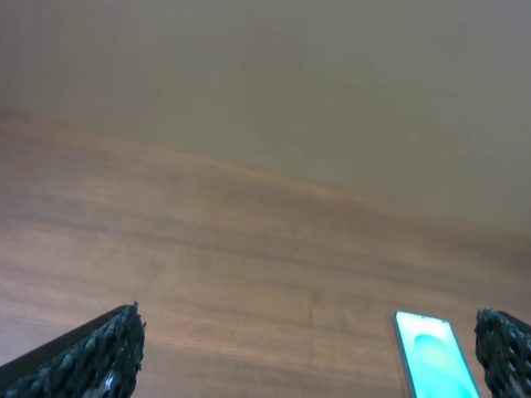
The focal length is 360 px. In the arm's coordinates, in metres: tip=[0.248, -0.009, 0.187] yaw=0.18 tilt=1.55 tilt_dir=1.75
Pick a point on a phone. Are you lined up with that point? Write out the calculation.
Phone: at (438, 369)
Where the gripper would land if it went straight down: below the picture
Error right in the picture ≈ 0.183 m
Error up in the picture ≈ 0.168 m
Picture right, in the arm's axes = (cos(yaw), sin(yaw)) = (cos(0.18), sin(0.18)) = (0.984, 0.179)
Picture up, in the arm's axes = (-sin(yaw), cos(yaw)) = (-0.179, 0.984)
Move = error right × picture right + error up × picture up = 0.183 × (0.984, 0.179) + 0.168 × (-0.179, 0.984) = (0.150, 0.198) m
Target = tip + move = (0.248, -0.009) + (0.150, 0.198) = (0.398, 0.189) m
Distance to move = √(0.150² + 0.198²) = 0.248 m
Lined up (within 0.02 m)? 0.248 ≥ 0.02, so no
